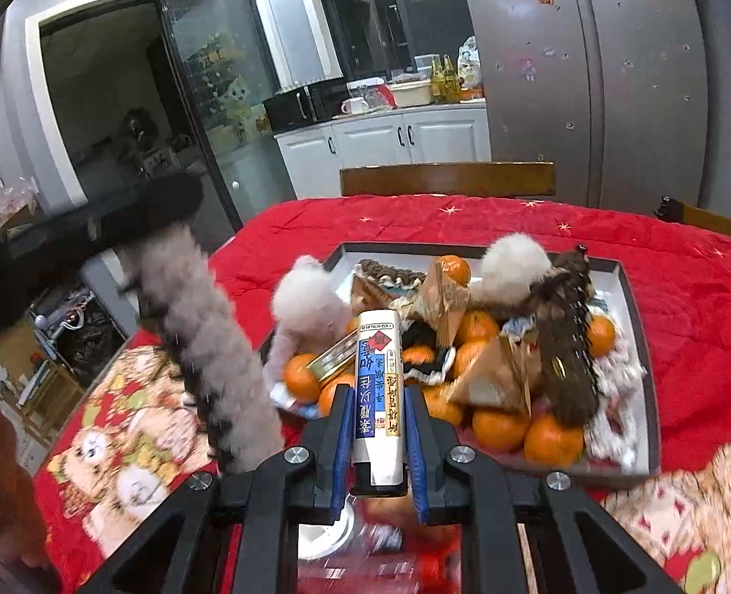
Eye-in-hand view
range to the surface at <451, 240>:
0.396m
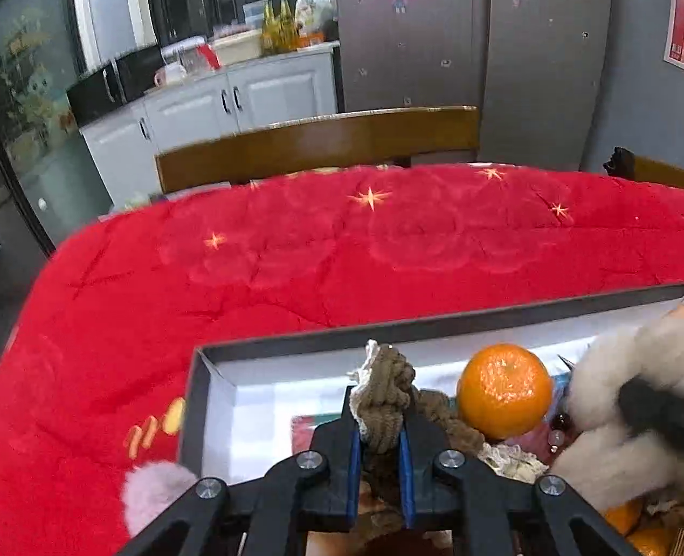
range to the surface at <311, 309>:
0.198m
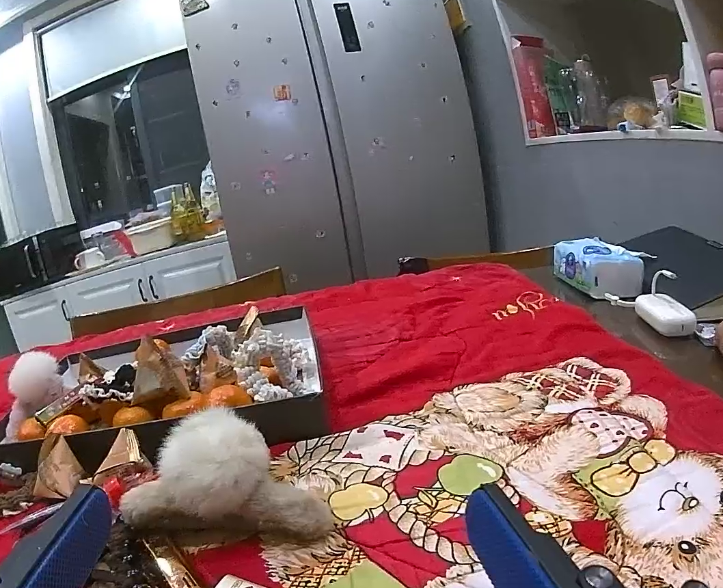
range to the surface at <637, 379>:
0.287m
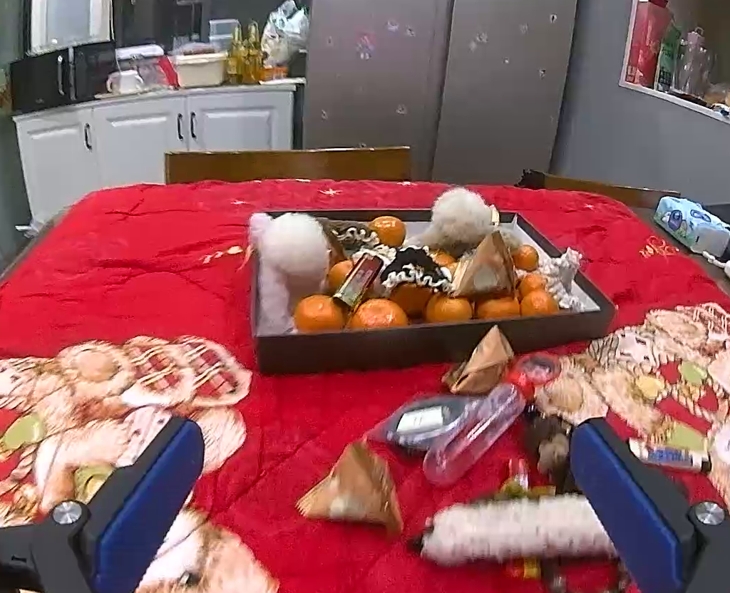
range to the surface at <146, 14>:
1.621m
